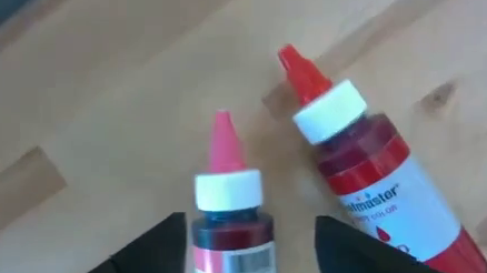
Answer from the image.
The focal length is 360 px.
Question: Would the white cap at (x=338, y=108) need to move right or left in this photo to end up aligned with the gripper?
Answer: left

Question: Does the larger red bottle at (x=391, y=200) have to shift right or left so it's in the horizontal middle of the photo?
Answer: left

Question: In image coordinates, must the white cap at (x=338, y=108) move up or down to reach the larger red bottle?
Answer: down

